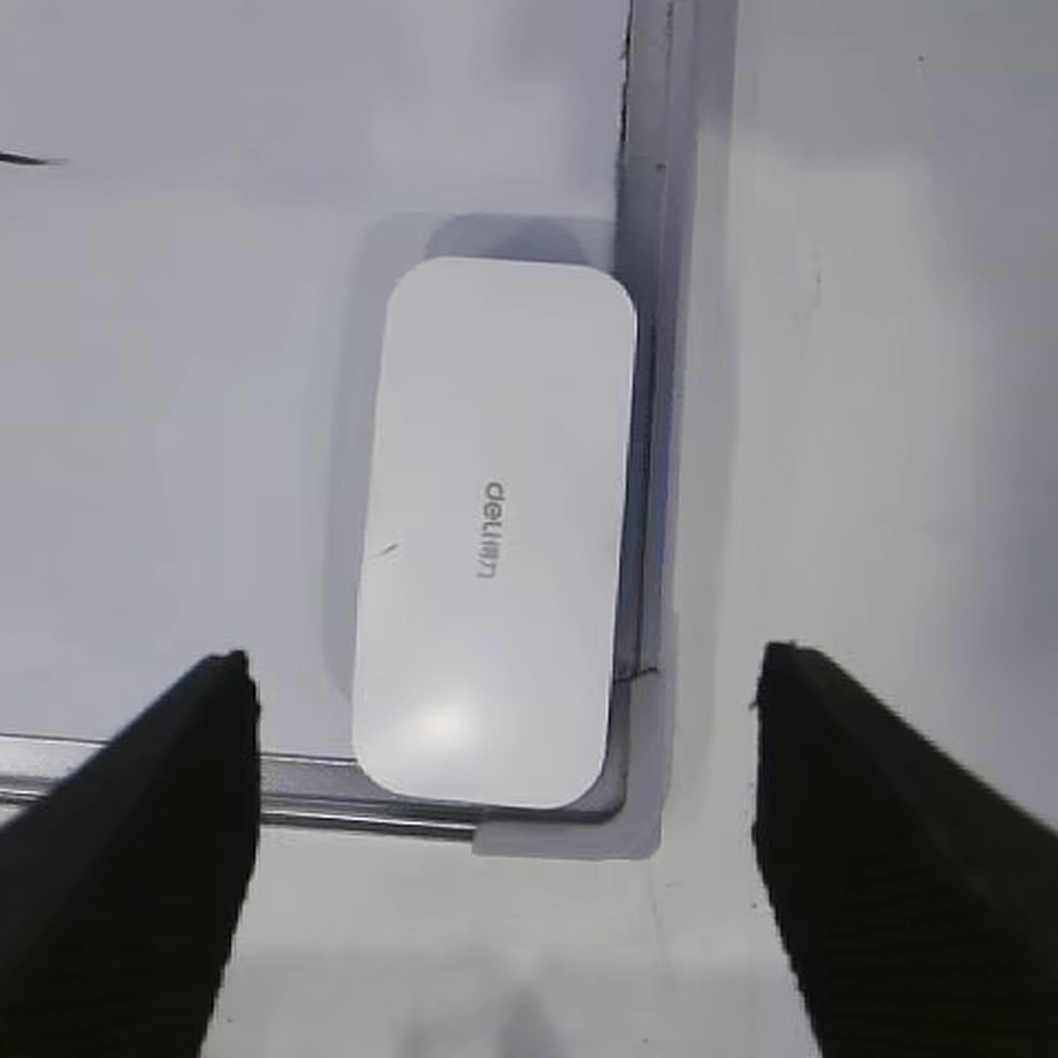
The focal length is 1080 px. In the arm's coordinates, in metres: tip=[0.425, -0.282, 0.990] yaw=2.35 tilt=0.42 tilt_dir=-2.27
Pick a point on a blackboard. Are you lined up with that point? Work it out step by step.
Blackboard: pixel (135, 441)
Where the gripper would land: (515, 592)
Offset right in the picture ≈ -0.106 m
Offset up in the picture ≈ 0.038 m
Picture right, in the arm's axes = (cos(yaw), sin(yaw)) = (cos(2.35), sin(2.35)) = (-0.703, 0.711)
Picture up, in the arm's axes = (-sin(yaw), cos(yaw)) = (-0.711, -0.703)
Move = offset right * picture right + offset up * picture up = -0.106 * (-0.703, 0.711) + 0.038 * (-0.711, -0.703) = (0.047, -0.102) m
New position = tip + move = (0.425, -0.282) + (0.047, -0.102) = (0.472, -0.384) m
Length of the move = sqrt(0.047^2 + (-0.102)^2) = 0.112 m
Lined up (within 0.02 m)? 0.112 >= 0.02, so no
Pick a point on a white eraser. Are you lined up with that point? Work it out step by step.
White eraser: pixel (490, 532)
Where the gripper would land: (515, 592)
Offset right in the picture ≈ -0.006 m
Offset up in the picture ≈ 0.014 m
Picture right, in the arm's axes = (cos(yaw), sin(yaw)) = (cos(2.35), sin(2.35)) = (-0.703, 0.711)
Picture up, in the arm's axes = (-sin(yaw), cos(yaw)) = (-0.711, -0.703)
Move = offset right * picture right + offset up * picture up = -0.006 * (-0.703, 0.711) + 0.014 * (-0.711, -0.703) = (-0.006, -0.014) m
New position = tip + move = (0.425, -0.282) + (-0.006, -0.014) = (0.419, -0.296) m
Length of the move = sqrt((-0.006)^2 + (-0.014)^2) = 0.015 m
Lined up (within 0.02 m)? 0.015 < 0.02, so yes
